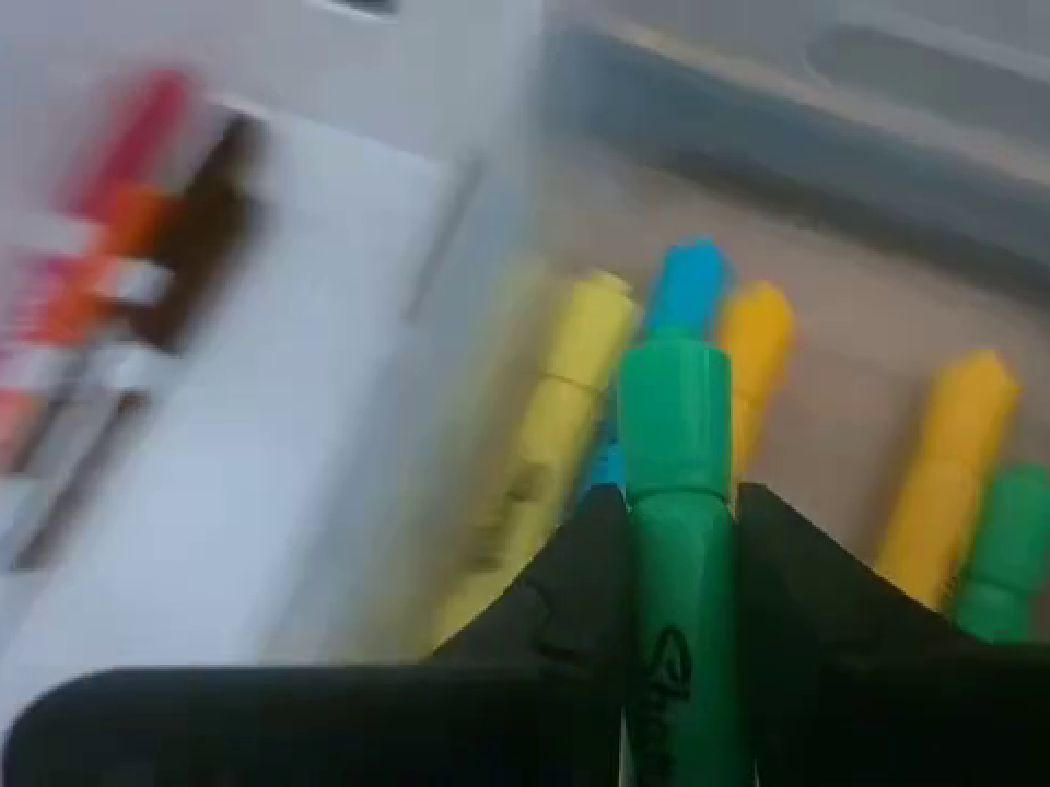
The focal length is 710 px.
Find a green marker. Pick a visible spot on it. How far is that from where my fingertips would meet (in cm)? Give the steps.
Where the fingertips would meet: at (671, 520), depth ≈ 10.9 cm
Green marker: at (1024, 510), depth ≈ 15.4 cm
Ahead = object depth − fingertip depth = 15.4 − 10.9 = 4.5 cm
Right of the fingertips ≈ 8.1 cm
Down from the fingertips ≈ 0.6 cm
Distance = √(ahead² + right² + down²) = √(4.5² + 8.1² + 0.6²) = 9.3 cm
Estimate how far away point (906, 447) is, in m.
0.171
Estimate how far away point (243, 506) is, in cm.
16.7
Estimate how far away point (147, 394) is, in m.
0.176
